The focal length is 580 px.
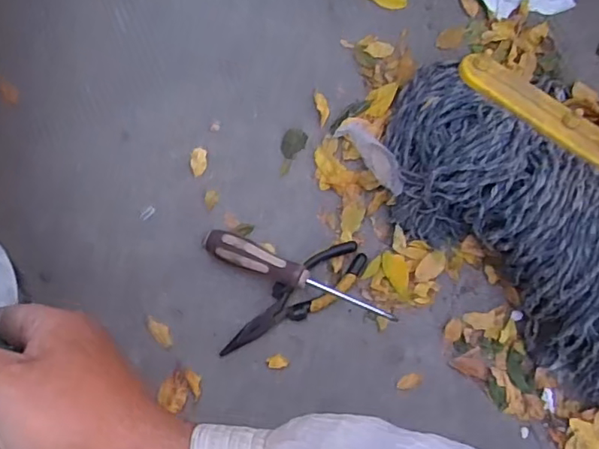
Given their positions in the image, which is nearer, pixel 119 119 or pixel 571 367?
pixel 571 367

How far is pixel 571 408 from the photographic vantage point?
57.7cm

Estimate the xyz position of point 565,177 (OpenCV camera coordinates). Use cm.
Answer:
(24.8, -4.4, 53.9)

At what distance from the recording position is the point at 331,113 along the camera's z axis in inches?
25.27

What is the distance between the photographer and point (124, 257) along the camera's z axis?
626 mm

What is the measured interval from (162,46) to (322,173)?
23.8cm

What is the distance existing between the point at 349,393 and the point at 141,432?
37.2cm

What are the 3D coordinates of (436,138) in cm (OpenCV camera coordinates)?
(13.8, -8.7, 58.3)

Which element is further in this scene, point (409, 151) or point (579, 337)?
point (409, 151)

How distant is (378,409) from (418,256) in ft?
0.53

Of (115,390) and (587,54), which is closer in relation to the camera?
(115,390)

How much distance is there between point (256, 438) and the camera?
0.865 ft

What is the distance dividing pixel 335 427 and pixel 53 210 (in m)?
0.47

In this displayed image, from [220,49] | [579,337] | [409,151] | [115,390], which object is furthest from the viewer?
[220,49]

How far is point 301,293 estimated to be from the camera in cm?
60.2

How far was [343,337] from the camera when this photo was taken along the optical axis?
605 mm

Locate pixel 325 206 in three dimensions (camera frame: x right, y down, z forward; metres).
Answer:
(0.028, -0.020, 0.623)

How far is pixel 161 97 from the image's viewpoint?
0.65 meters

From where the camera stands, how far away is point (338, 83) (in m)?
0.65

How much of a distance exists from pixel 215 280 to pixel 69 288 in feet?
0.51

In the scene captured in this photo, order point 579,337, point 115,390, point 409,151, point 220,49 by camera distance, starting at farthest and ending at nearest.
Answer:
point 220,49 → point 409,151 → point 579,337 → point 115,390

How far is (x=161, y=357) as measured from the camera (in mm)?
609

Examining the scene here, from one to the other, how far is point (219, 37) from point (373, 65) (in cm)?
17.8
